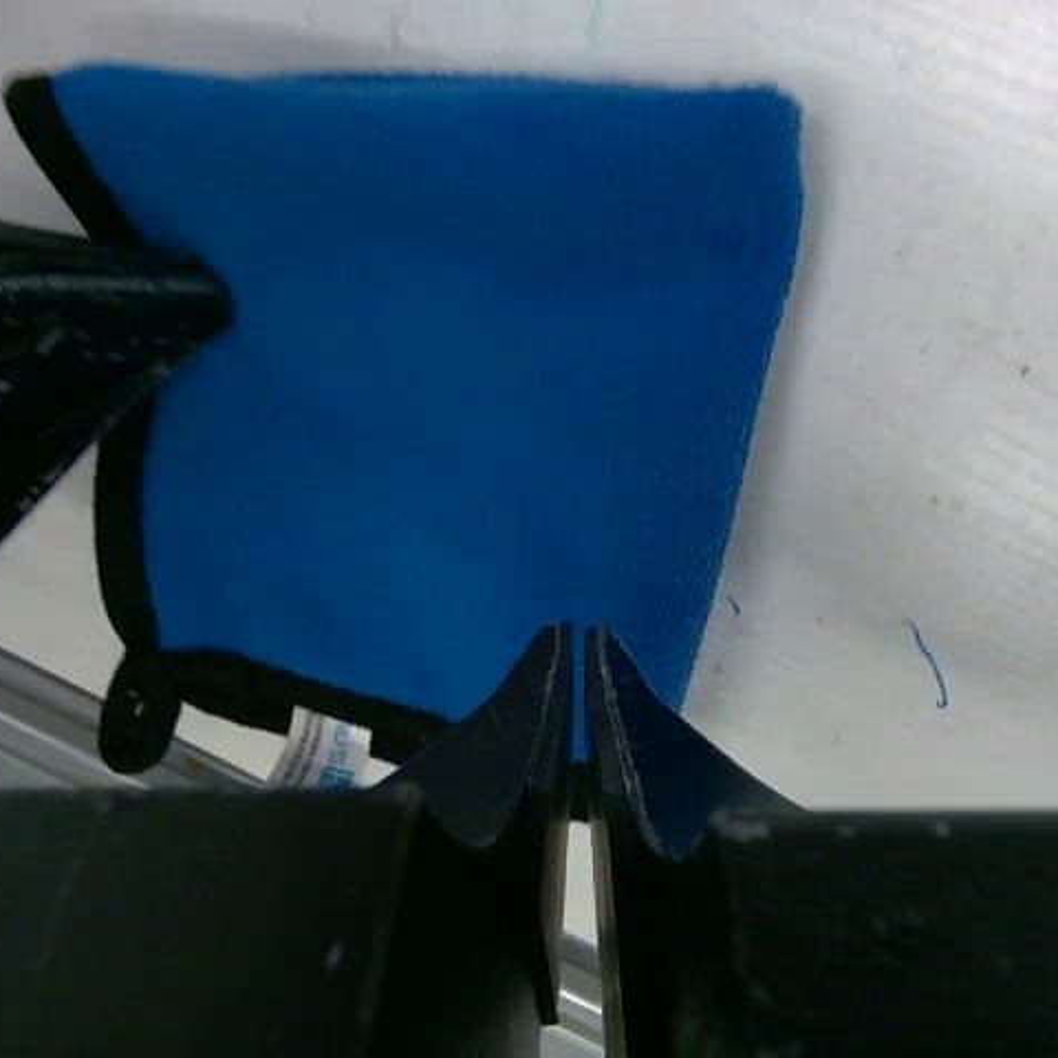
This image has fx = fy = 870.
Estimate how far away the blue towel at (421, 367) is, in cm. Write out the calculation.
True size ≈ 13.8 cm
Opposite edges: (413, 705), (429, 75)
Size in pixels = √((429 − 413)² + (705 − 75)²) = 630 px
Distance from the camera = focal length × true size / size in pixels = 870 × 13.8 / 630 = 19.1 cm
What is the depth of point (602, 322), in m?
0.168
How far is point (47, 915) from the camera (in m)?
0.031
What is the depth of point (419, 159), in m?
0.158
